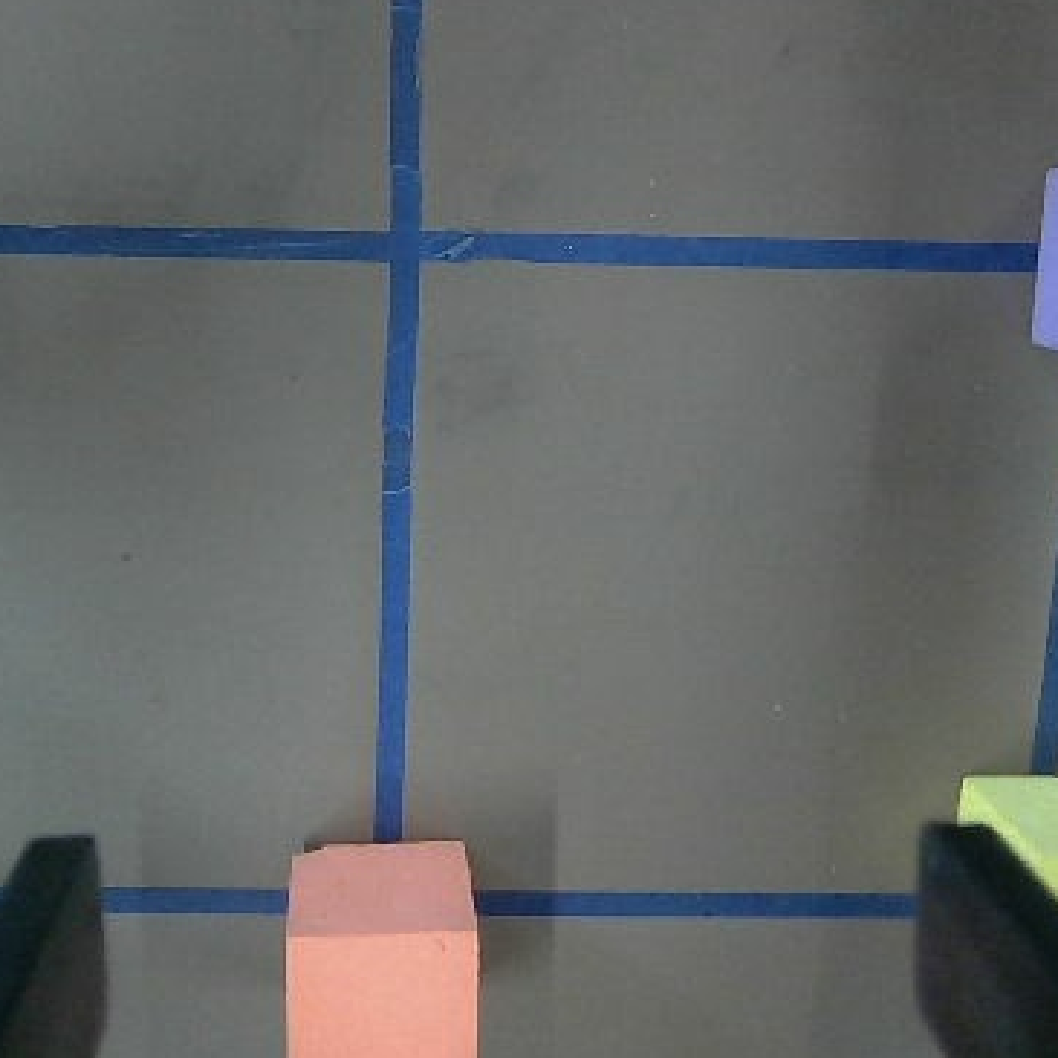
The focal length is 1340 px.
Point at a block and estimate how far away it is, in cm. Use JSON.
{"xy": [380, 912], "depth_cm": 44.3}
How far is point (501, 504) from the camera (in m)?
0.46
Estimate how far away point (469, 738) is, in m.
0.48
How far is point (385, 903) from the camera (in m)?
0.45
